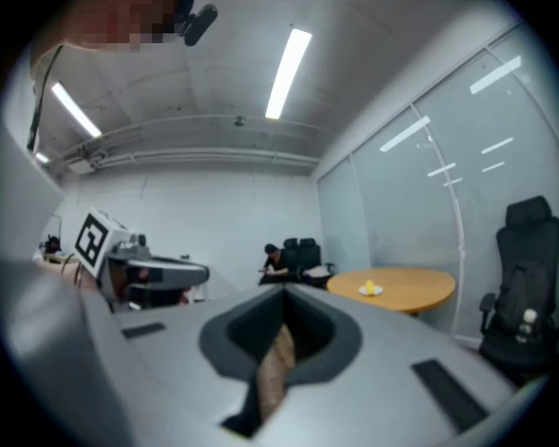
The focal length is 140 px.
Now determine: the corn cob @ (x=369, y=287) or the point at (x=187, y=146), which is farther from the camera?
point at (x=187, y=146)
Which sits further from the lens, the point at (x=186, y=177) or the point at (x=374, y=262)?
point at (x=186, y=177)
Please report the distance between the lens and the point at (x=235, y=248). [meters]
2.52
